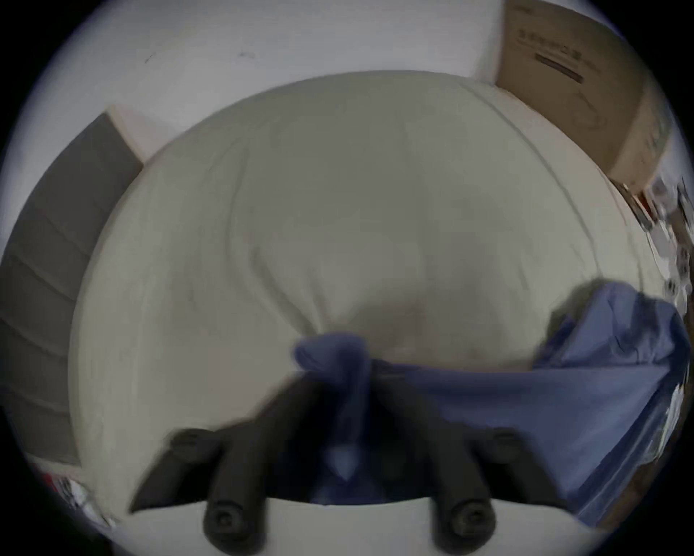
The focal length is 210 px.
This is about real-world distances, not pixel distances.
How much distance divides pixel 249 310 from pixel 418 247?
0.405 feet

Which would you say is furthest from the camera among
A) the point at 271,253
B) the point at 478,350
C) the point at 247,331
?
the point at 271,253

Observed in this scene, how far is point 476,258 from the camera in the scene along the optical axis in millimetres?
125

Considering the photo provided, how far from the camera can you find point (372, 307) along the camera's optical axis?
0.121m

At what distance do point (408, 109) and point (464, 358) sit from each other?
343 millimetres

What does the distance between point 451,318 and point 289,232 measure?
129mm

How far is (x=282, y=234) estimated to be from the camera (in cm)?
15.4

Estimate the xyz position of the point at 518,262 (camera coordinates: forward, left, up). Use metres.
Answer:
(0.119, -0.128, 0.013)

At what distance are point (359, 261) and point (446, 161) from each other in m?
0.148

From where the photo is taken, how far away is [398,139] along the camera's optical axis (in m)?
0.198

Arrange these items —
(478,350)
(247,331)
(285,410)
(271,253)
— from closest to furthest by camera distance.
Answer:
(285,410), (478,350), (247,331), (271,253)

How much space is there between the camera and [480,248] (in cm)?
12.8

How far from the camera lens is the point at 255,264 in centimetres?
14.6

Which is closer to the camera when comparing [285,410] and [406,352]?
[285,410]

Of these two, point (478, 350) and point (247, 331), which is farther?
point (247, 331)

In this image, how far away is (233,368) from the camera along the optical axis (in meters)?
0.114

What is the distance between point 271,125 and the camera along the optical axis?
26.9cm

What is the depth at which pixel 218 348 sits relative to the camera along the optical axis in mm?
121

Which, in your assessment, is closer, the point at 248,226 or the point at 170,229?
the point at 248,226

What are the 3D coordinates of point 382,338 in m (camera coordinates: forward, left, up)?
(0.112, -0.020, -0.034)

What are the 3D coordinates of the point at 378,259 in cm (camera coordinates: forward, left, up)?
(13.4, -2.1, 1.3)

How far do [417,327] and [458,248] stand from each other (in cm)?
6.4

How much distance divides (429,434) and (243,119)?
553mm
